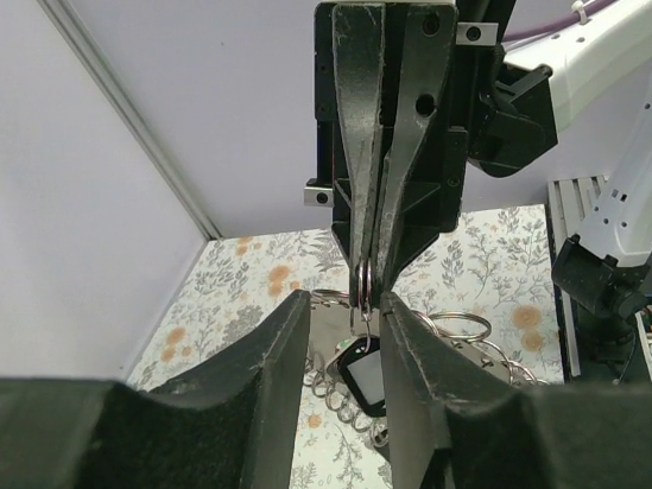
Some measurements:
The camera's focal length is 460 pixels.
1. i need the depth for the spot at pixel (x=405, y=69)
The distance between the lens and the spot at pixel (x=405, y=69) is 7.1 inches.
2. In the actual world, the spot at pixel (x=600, y=163) is how far from the spot at pixel (x=368, y=163)?
The real-world distance between the spot at pixel (x=600, y=163) and the spot at pixel (x=368, y=163) is approximately 29.1 inches.
3. What's nearer the camera in this picture, the spot at pixel (x=432, y=399) or the spot at pixel (x=118, y=30)?
Between the spot at pixel (x=118, y=30) and the spot at pixel (x=432, y=399), the nearer to the camera turns out to be the spot at pixel (x=432, y=399).
4. How far into the scene is the spot at pixel (x=368, y=163), counting from the camera?
The spot at pixel (x=368, y=163) is at a depth of 6.8 inches.
5. If I'm looking through this camera, how far away is the spot at pixel (x=600, y=163)?
The distance between the lens and the spot at pixel (x=600, y=163) is 29.6 inches.
6. Depth-wise, the spot at pixel (x=607, y=300) or the spot at pixel (x=324, y=121): which comes first?
Of the spot at pixel (x=607, y=300) and the spot at pixel (x=324, y=121), the one in front from the camera's view is the spot at pixel (x=324, y=121).
7. Determine the distance from the spot at pixel (x=432, y=399) to the spot at pixel (x=324, y=121).
The vector from the spot at pixel (x=432, y=399) to the spot at pixel (x=324, y=121) has a length of 6.7 inches.
8. Estimate the distance that separates the spot at pixel (x=607, y=300) and the spot at pixel (x=118, y=30).
The distance from the spot at pixel (x=607, y=300) to the spot at pixel (x=118, y=30) is 33.4 inches.
